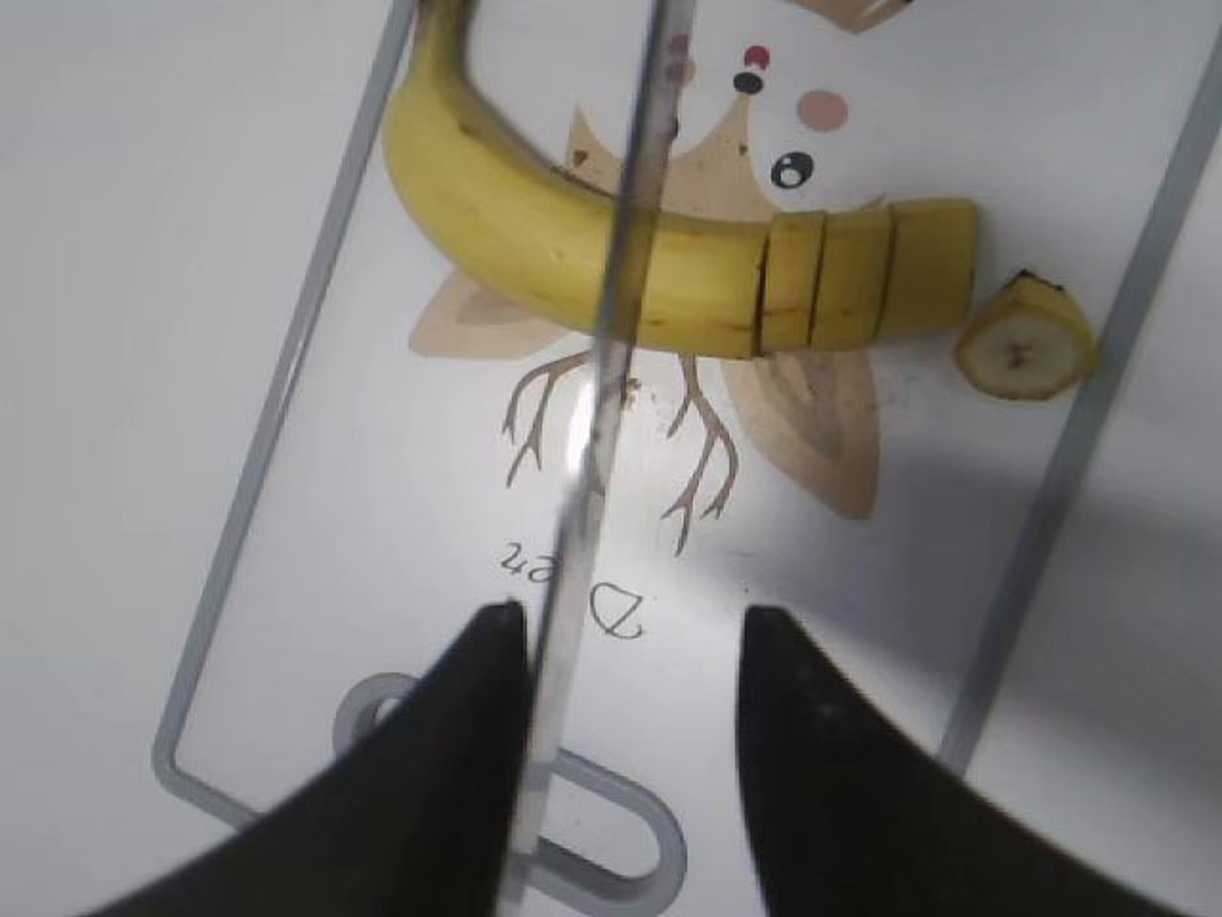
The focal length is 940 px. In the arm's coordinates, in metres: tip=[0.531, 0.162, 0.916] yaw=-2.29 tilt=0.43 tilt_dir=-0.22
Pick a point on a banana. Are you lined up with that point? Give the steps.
Banana: at (1028, 344)
Going straight down, the gripper lands at: (730, 549)
Gap right in the image ≈ 0.070 m
Gap up in the image ≈ 0.052 m
Image right, in the arm's axes = (cos(yaw), sin(yaw)) = (cos(-2.29), sin(-2.29)) = (-0.659, -0.752)
Image up, in the arm's axes = (-sin(yaw), cos(yaw)) = (0.752, -0.659)
Move = gap right × image right + gap up × image up = 0.070 × (-0.659, -0.752) + 0.052 × (0.752, -0.659) = (-0.007, -0.087) m
New position = tip + move = (0.531, 0.162) + (-0.007, -0.087) = (0.524, 0.075) m
Length of the move = √((-0.007)² + (-0.087)²) = 0.087 m
Lined up (within 0.02 m)? 0.087 ≥ 0.02, so no
